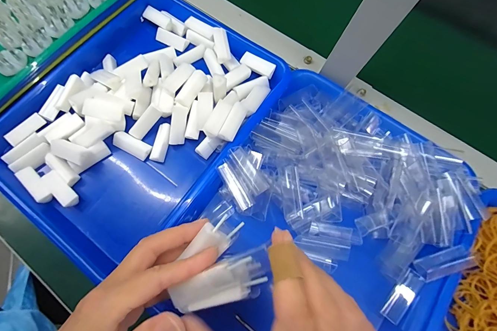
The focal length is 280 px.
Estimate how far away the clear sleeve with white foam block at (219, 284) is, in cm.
21.0
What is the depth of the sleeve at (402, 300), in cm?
27.7
